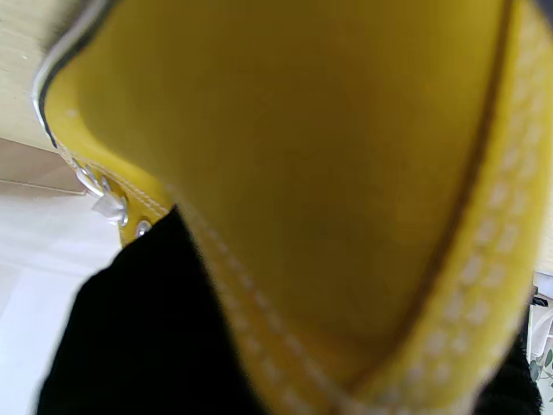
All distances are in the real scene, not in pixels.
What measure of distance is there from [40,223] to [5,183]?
67 millimetres

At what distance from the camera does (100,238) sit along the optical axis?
476 millimetres

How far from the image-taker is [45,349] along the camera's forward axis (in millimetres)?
443

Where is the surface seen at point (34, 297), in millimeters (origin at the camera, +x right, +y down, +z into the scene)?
(-317, 119, 449)

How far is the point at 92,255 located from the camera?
18.49 inches

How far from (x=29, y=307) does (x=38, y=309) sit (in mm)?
10

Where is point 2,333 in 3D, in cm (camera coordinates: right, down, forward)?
(-34.7, 16.1, 43.7)

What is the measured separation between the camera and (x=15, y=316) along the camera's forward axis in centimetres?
44.2

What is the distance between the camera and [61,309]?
1.487 feet

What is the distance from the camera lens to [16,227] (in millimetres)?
454

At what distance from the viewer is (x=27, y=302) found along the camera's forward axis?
17.58 inches

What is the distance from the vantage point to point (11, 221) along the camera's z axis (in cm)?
45.3

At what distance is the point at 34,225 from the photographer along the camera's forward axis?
45.8 centimetres

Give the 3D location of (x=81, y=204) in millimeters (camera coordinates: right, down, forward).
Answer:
(-271, -4, 475)
